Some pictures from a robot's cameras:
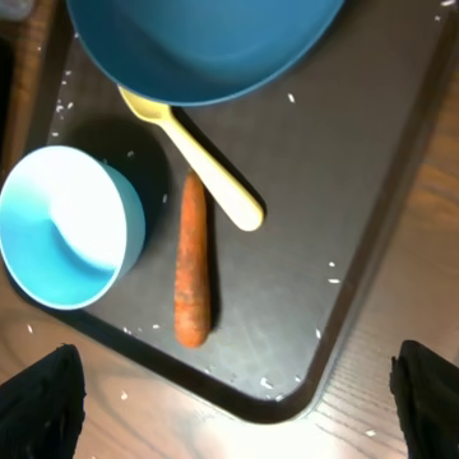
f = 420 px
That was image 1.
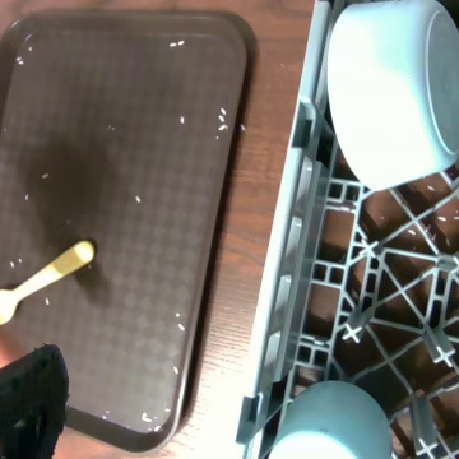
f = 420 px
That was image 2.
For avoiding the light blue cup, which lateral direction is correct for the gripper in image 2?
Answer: left
